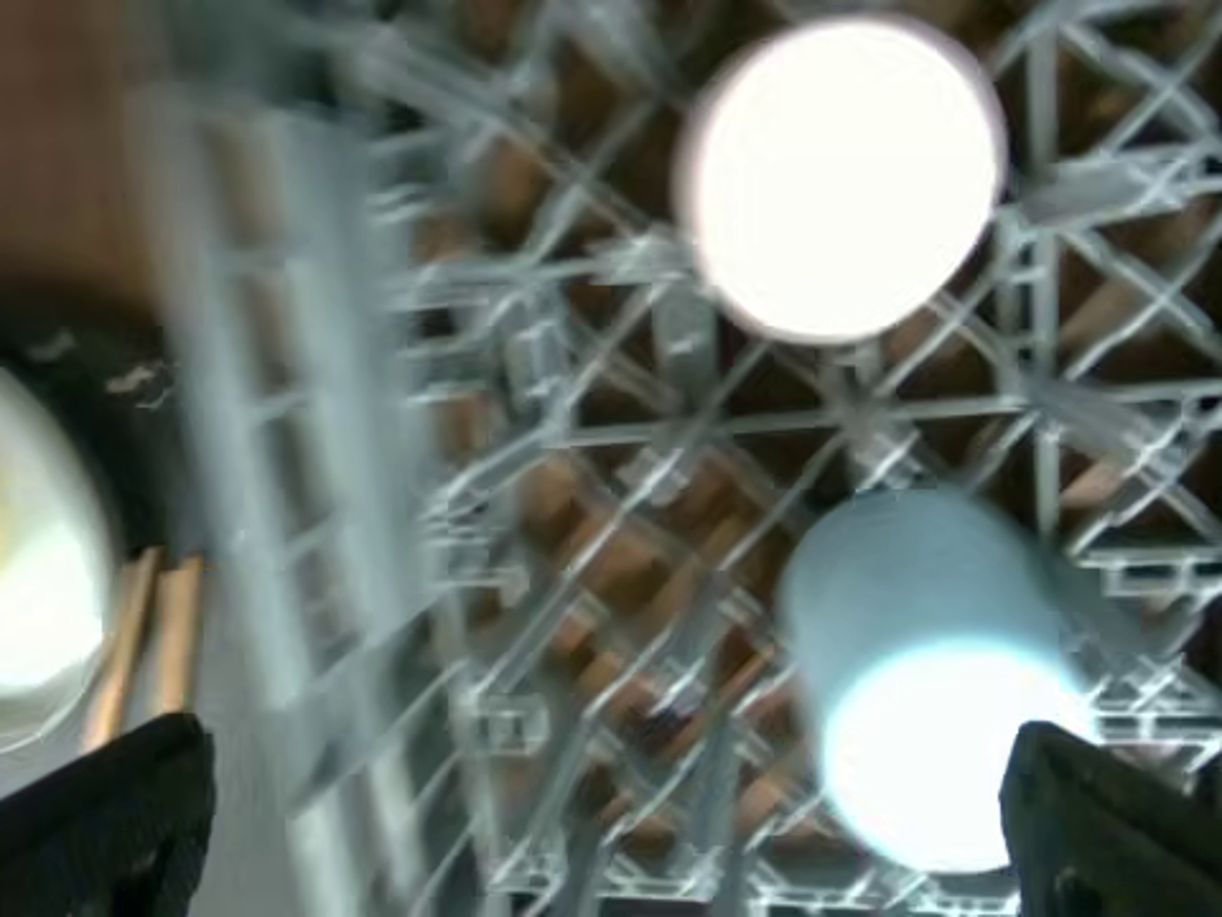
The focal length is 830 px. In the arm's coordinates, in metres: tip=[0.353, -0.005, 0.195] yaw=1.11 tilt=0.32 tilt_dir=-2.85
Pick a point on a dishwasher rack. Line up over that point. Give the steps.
Dishwasher rack: at (523, 462)
Where the gripper would land: (732, 459)
Gap right in the picture ≈ -0.072 m
Gap up in the picture ≈ -0.006 m
Picture right, in the arm's axes = (cos(yaw), sin(yaw)) = (cos(1.11), sin(1.11)) = (0.445, 0.896)
Picture up, in the arm's axes = (-sin(yaw), cos(yaw)) = (-0.896, 0.445)
Move = gap right * picture right + gap up * picture up = -0.072 * (0.445, 0.896) + (-0.006) * (-0.896, 0.445) = (-0.027, -0.067) m
Goal = tip + move = (0.353, -0.005) + (-0.027, -0.067) = (0.326, -0.072) m
Distance to move = sqrt((-0.027)^2 + (-0.067)^2) = 0.072 m
Already lined up (within 0.02 m)? 0.072 >= 0.02, so no
